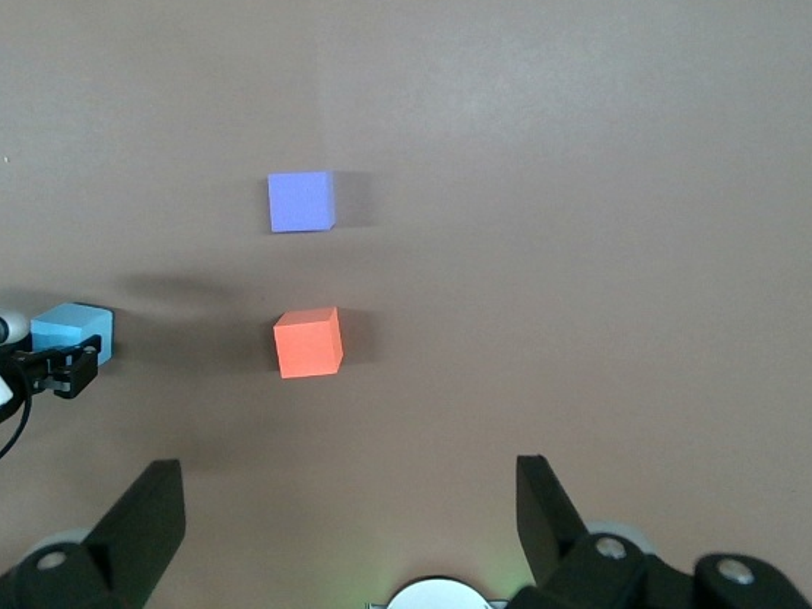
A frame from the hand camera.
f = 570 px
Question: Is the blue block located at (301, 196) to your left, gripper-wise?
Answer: yep

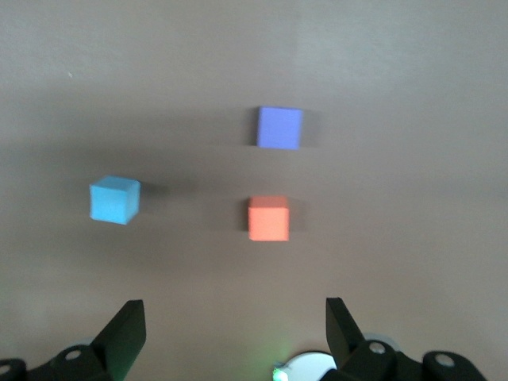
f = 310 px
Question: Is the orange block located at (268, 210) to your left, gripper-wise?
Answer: nope

